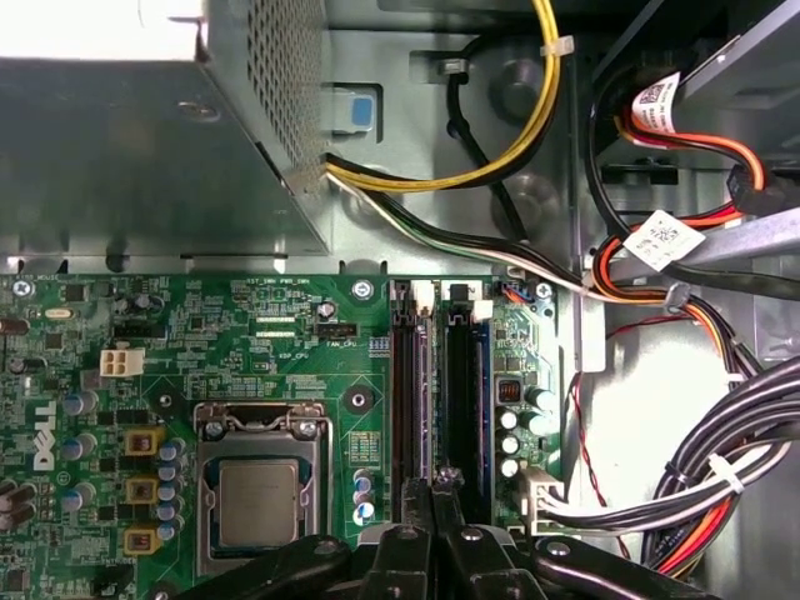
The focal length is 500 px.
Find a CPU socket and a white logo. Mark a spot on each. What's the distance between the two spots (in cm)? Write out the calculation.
CPU socket: at (265, 455), depth: about 18.8 cm
White logo: at (43, 440), depth: about 19.0 cm
Offset across the image: about 8.7 cm
Depth offset = 19.0 - 18.8 = 0.2 cm
Straight-line distance = sqrt(offset across the image^2 + depth offset^2) = sqrt(8.7^2 + 0.2^2) = 8.7 cm
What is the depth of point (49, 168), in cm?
9.4
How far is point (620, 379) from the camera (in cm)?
21.6
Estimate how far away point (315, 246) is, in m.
0.18
